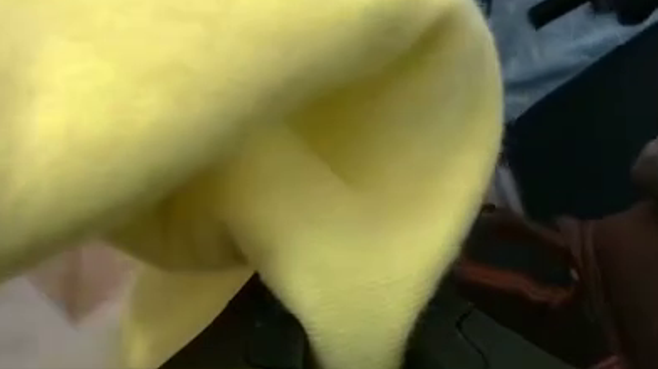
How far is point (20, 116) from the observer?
0.255ft

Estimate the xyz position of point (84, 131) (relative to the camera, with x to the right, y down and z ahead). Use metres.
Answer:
(-0.037, -0.008, 0.080)

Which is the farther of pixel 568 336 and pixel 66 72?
pixel 568 336

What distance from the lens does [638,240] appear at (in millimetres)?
612

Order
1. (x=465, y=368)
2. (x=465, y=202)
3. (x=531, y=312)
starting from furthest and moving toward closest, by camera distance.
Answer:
(x=531, y=312)
(x=465, y=202)
(x=465, y=368)

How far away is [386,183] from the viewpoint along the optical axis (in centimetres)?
8.9

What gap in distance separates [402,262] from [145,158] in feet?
0.141

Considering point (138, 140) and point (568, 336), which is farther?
point (568, 336)

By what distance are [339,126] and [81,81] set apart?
41 millimetres

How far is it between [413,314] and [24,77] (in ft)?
0.220

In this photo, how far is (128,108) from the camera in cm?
8.2

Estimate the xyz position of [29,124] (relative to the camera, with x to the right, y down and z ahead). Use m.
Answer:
(-0.045, -0.009, 0.078)

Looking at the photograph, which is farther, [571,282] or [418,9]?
[571,282]

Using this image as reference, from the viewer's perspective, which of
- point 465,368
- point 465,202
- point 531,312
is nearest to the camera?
point 465,368

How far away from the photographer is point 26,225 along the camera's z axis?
7.7 centimetres

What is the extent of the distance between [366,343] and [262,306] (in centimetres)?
1.5

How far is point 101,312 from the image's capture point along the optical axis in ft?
0.916

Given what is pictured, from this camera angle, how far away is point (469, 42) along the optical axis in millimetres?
85

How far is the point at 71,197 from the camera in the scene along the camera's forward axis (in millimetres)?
79

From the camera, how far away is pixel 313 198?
0.288 feet

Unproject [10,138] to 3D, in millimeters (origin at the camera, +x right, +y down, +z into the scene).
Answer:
(-47, -7, 76)

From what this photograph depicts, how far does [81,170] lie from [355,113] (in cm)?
4.3
